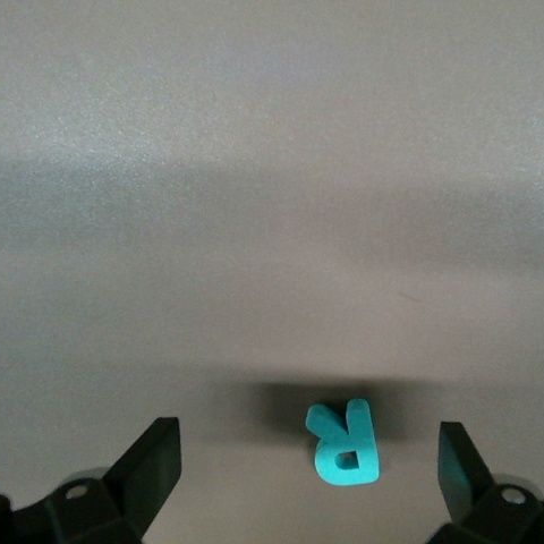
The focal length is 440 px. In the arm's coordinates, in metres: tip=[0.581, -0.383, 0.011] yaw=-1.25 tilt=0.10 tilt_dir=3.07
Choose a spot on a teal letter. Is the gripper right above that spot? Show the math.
Teal letter: pixel (346, 458)
Going straight down, the gripper lands at: (313, 427)
Gap right in the image ≈ 0.012 m
Gap up in the image ≈ -0.017 m
Image right, in the arm's axes = (cos(yaw), sin(yaw)) = (cos(-1.25), sin(-1.25)) = (0.315, -0.949)
Image up, in the arm's axes = (-sin(yaw), cos(yaw)) = (0.949, 0.315)
Move = gap right × image right + gap up × image up = 0.012 × (0.315, -0.949) + (-0.017) × (0.949, 0.315) = (-0.012, -0.017) m
Goal = tip + move = (0.581, -0.383) + (-0.012, -0.017) = (0.569, -0.400) m
Length of the move = √((-0.012)² + (-0.017)²) = 0.021 m
Lined up (within 0.02 m)? 0.021 ≥ 0.02, so no
